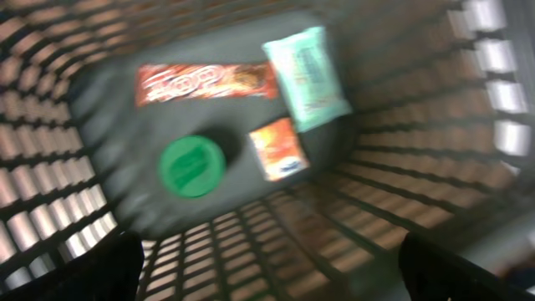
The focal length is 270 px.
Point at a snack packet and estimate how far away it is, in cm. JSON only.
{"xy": [318, 104], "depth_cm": 38.6}
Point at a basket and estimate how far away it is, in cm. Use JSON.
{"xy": [426, 175], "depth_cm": 27.4}
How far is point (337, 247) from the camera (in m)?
0.212
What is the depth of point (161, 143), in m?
0.350
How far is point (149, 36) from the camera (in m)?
0.309
